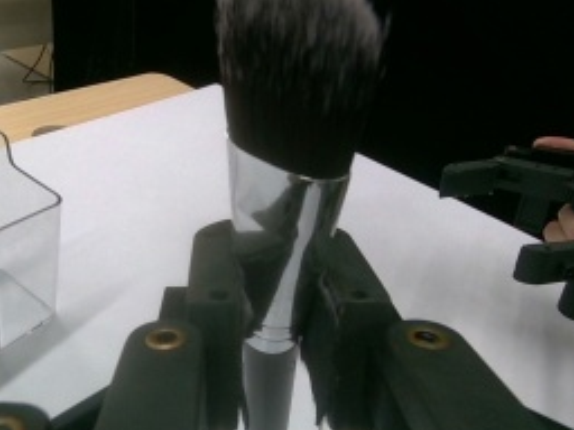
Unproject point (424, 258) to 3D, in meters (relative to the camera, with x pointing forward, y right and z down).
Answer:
(0.455, 0.121, 0.040)

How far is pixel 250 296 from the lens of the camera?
0.286 feet

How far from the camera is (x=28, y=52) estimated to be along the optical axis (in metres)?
1.812

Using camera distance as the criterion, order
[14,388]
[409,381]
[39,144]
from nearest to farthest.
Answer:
[409,381]
[14,388]
[39,144]

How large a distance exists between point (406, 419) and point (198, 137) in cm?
47.9

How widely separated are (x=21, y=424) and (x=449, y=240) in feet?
1.574

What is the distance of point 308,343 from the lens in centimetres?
9.3

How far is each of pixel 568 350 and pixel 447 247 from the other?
12.7 cm

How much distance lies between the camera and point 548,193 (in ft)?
1.134

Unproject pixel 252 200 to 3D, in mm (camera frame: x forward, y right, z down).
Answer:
(76, -6, -2)

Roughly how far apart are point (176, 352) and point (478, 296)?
0.409 m

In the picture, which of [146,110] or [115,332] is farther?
[146,110]

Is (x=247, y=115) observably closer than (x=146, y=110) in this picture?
Yes

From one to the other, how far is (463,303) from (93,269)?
0.966 ft

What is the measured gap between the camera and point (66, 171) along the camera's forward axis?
0.396 m

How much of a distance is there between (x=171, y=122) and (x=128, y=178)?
13.3cm

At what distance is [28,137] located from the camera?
458 mm

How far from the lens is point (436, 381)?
0.064m

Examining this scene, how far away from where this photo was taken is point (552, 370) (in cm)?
38.3

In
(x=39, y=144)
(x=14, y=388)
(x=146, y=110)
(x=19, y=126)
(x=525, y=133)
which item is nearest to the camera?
(x=14, y=388)

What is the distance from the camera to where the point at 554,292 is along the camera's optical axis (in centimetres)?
47.5

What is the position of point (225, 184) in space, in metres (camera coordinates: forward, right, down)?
(0.456, -0.059, -0.028)

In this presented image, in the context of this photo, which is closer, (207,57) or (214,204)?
(214,204)
